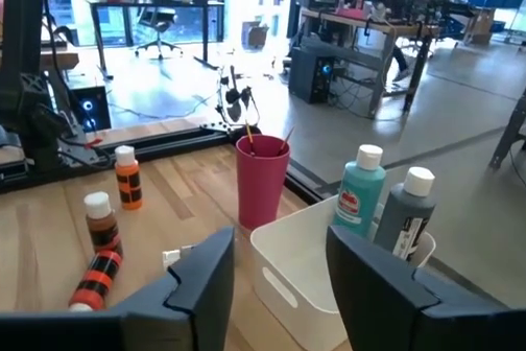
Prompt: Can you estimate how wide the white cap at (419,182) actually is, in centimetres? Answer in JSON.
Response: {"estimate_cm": 2.7}

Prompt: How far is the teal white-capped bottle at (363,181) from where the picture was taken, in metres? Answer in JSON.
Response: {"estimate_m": 0.404}

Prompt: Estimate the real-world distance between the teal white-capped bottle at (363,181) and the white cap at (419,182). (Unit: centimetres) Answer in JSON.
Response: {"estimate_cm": 6.4}

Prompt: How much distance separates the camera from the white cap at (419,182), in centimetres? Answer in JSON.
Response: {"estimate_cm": 35.7}

